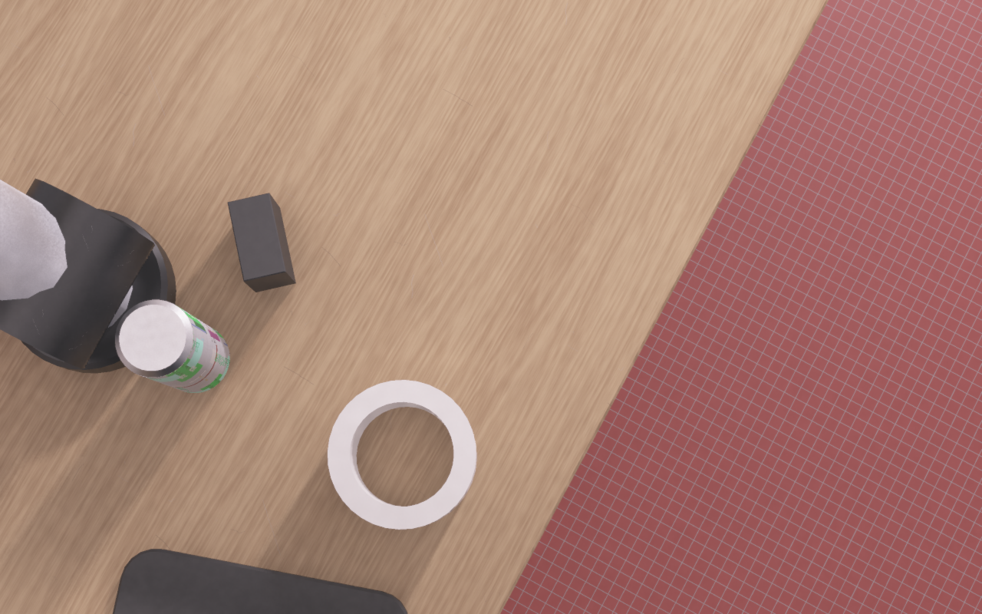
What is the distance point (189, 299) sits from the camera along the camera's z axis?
1032 millimetres

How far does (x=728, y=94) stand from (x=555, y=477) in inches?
13.14

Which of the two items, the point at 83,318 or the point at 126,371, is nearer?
the point at 83,318

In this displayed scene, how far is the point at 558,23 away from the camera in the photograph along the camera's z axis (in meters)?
1.064

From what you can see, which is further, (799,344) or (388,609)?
(799,344)

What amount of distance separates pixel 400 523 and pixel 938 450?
95.7 cm

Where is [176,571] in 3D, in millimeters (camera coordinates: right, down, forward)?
(-235, 198, 991)

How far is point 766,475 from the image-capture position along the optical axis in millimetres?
1673

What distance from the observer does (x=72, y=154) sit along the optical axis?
1049 mm

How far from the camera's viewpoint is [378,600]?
988 mm

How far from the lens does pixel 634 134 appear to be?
3.447ft

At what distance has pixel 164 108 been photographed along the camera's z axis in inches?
41.52

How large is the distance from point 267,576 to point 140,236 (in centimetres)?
27.1

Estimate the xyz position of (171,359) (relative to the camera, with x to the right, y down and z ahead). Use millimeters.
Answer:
(-215, 35, 890)

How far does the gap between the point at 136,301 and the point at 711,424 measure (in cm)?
89.1

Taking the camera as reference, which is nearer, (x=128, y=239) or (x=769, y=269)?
(x=128, y=239)

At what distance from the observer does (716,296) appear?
1707 millimetres
